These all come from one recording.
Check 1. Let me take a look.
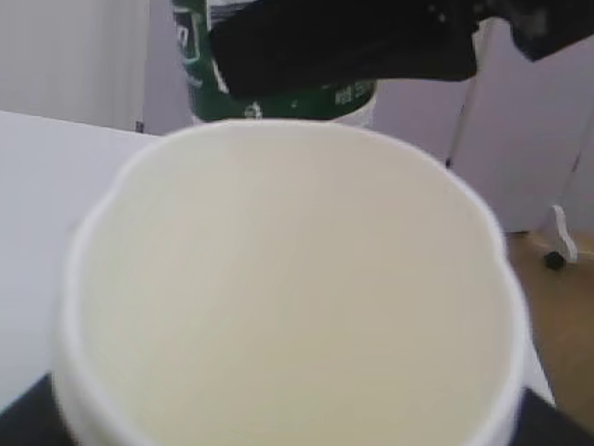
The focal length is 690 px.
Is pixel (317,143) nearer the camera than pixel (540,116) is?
yes
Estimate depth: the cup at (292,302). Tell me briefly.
Close to 0.13 m.
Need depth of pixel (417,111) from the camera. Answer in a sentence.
The depth is 1.70 m.
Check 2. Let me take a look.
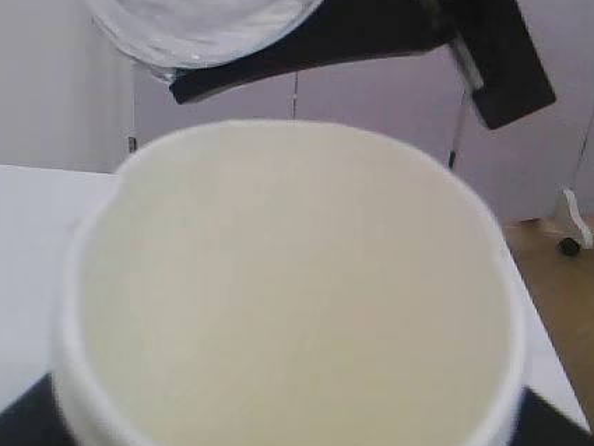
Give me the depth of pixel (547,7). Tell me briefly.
Estimated at 1.59 m.
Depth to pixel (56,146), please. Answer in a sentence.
I'd say 1.14 m.
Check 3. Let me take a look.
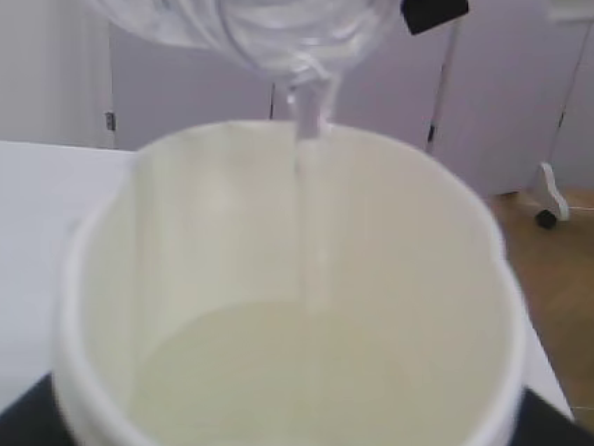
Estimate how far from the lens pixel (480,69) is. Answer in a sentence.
The camera is 1.68 m from pixel (480,69).
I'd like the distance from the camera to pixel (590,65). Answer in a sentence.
It's 1.74 m away.
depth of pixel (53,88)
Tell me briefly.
Estimated at 1.19 m.
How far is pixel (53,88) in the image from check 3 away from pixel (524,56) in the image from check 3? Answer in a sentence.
I get 1.11 m.
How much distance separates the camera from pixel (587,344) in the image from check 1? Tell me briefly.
Roughly 1.67 m from the viewpoint.
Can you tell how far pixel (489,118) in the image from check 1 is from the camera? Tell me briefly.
Roughly 1.75 m from the viewpoint.
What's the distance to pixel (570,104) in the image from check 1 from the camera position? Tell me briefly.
1.77 m or so.
